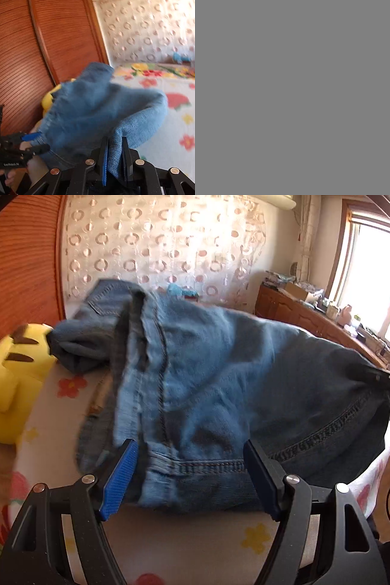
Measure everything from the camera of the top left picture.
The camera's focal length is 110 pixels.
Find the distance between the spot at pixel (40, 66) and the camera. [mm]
931 millimetres.
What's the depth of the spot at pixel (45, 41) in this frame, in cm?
91.3 centimetres.
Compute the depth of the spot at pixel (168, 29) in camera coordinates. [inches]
54.3 inches.
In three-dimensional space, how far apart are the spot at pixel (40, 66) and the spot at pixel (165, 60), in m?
1.828 metres.
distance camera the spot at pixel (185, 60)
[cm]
144.7 centimetres.
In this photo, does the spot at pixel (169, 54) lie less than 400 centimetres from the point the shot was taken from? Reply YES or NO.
YES.
